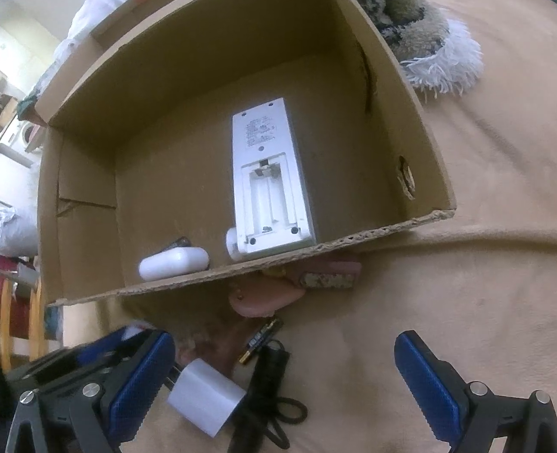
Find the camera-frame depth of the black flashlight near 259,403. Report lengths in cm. 14.1cm.
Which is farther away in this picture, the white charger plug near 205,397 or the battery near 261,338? The battery.
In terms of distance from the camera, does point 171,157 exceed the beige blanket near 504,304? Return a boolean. True
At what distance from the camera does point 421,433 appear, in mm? 108mm.
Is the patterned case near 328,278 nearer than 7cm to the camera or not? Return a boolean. False
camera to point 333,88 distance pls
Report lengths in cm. 20.0cm.
